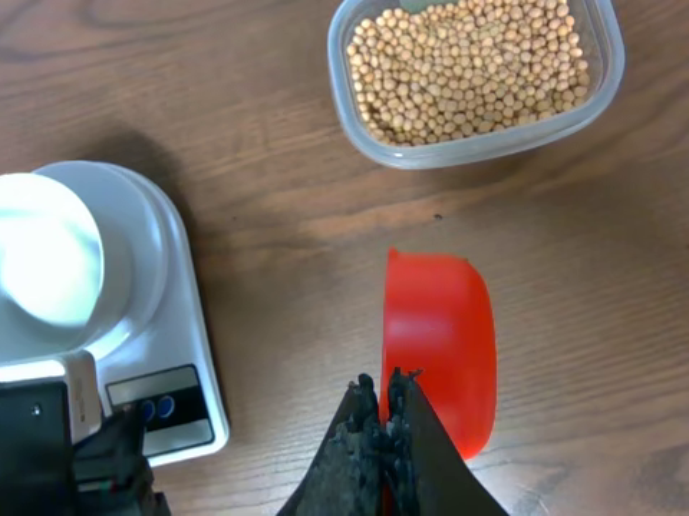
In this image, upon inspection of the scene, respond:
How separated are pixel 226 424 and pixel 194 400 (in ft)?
0.088

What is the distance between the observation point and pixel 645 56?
31.0 centimetres

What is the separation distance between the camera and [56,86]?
0.386 m

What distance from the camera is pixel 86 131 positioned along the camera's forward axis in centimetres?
37.7

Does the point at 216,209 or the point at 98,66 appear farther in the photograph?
the point at 98,66

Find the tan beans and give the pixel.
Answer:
(468,65)

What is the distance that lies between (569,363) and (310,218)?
20.0 centimetres

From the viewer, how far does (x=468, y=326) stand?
0.107 m

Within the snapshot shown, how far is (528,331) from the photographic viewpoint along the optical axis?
302 mm

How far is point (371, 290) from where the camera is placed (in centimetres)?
32.3

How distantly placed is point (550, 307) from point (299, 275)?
0.172 meters

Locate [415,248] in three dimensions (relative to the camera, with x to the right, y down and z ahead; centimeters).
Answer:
(5.0, -0.6, 32.0)

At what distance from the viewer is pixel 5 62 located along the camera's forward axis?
1.305ft

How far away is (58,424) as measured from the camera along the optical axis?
0.203 meters

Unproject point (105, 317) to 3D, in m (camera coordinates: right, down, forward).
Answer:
(-0.142, 0.035, 0.285)

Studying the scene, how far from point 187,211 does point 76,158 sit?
0.105m

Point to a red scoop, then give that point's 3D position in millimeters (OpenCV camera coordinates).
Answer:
[441, 351], at (22, 21, 106)

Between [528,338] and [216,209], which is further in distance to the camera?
[216,209]

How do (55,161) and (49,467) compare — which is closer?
(49,467)
